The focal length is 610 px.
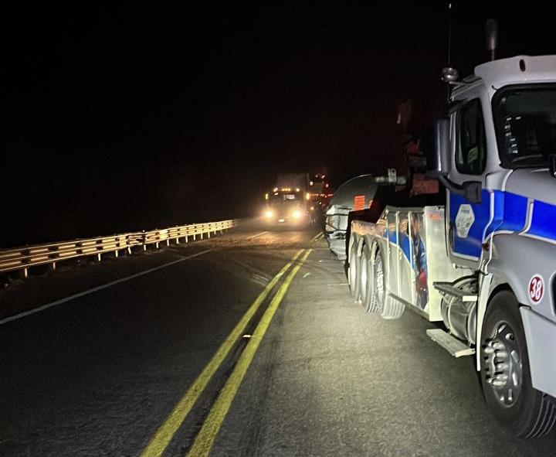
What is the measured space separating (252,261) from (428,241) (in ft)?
44.3

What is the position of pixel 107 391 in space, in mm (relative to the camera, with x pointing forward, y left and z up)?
(5984, 1681, -1609)

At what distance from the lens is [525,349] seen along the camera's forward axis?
438 cm

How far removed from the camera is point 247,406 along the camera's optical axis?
5398 mm

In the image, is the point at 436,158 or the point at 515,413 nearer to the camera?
the point at 515,413

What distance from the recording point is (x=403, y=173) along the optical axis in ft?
51.0

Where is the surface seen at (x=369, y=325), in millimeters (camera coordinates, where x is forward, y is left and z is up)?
(8867, -1339, -1424)

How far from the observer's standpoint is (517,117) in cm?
527

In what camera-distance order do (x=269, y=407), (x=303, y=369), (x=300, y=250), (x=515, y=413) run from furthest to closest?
(x=300, y=250)
(x=303, y=369)
(x=269, y=407)
(x=515, y=413)

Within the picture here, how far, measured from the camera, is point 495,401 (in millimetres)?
4895

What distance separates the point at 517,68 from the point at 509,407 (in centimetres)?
286

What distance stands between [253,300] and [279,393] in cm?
585

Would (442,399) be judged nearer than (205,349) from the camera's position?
Yes

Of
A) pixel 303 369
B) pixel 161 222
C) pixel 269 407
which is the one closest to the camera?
pixel 269 407

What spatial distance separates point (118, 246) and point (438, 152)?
19805mm

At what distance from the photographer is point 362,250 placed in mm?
10289

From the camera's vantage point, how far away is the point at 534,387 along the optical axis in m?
4.14

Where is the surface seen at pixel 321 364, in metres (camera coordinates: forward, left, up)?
(6.75, -0.49, -1.51)

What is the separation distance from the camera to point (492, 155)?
17.1ft

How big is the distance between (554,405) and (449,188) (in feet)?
7.69

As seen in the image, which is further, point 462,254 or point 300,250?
point 300,250

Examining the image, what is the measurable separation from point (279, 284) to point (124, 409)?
8386mm

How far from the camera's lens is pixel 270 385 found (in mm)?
6000
